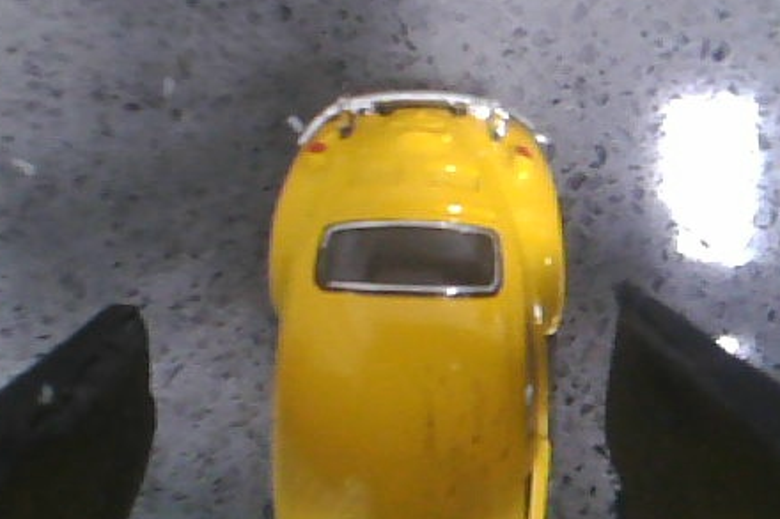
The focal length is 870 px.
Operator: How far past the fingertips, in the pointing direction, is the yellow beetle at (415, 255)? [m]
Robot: 0.006 m
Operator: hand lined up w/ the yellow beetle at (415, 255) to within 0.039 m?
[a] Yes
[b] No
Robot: [a]
